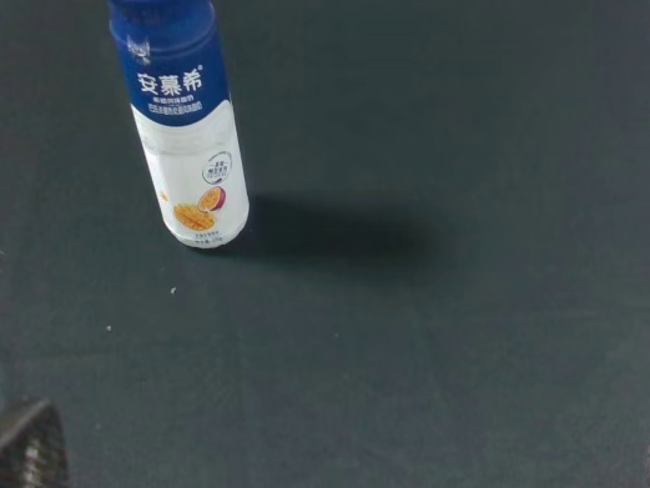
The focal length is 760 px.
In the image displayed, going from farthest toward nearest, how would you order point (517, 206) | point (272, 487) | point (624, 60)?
point (624, 60), point (517, 206), point (272, 487)

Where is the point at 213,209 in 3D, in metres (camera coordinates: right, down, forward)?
(-0.063, -0.020, 0.429)

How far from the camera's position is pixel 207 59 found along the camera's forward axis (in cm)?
35.2

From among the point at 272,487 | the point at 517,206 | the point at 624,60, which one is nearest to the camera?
the point at 272,487

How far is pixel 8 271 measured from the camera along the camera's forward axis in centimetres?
44.8

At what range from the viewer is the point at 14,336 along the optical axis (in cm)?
42.0

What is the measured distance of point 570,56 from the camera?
0.577 meters

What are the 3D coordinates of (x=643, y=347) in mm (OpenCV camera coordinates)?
(172, 56, 415)

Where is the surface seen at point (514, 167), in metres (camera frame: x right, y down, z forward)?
(0.125, -0.050, 0.502)

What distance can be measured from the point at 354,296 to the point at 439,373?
66mm

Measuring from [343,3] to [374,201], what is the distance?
0.727 ft

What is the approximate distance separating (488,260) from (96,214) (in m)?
0.242

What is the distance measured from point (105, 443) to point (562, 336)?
9.68 inches

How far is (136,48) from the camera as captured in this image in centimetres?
33.5

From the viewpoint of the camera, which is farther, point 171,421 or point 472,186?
point 472,186

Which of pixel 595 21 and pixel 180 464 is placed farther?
pixel 595 21

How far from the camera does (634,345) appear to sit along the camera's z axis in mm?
416

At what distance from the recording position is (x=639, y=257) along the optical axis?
17.88 inches

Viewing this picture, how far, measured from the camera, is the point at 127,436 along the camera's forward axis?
1.256 feet

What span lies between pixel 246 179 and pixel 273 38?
0.154 metres

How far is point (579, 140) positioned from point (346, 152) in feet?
0.523

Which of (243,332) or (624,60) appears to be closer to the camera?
(243,332)

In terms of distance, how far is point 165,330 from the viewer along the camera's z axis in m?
0.422
